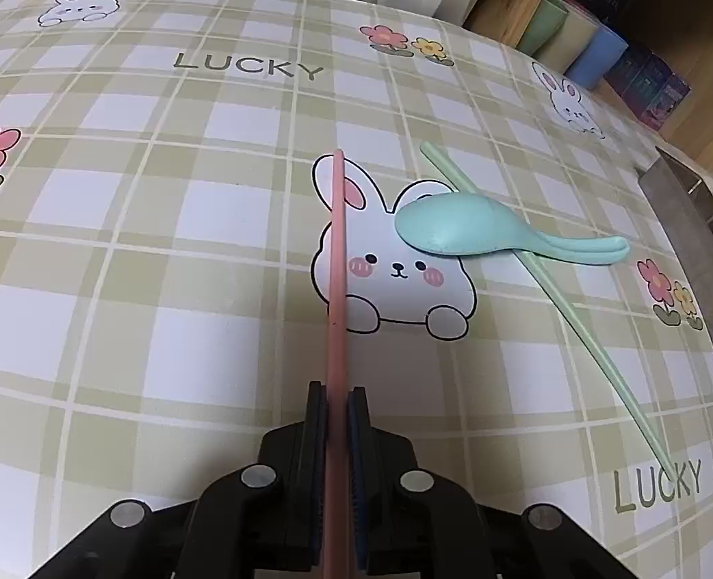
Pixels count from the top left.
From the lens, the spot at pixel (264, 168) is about 179 millimeters away.
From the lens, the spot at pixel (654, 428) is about 169 millimeters away.
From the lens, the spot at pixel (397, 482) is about 76 millimeters away.
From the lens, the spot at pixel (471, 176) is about 223 millimeters away.
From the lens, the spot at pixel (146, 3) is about 249 millimeters away.
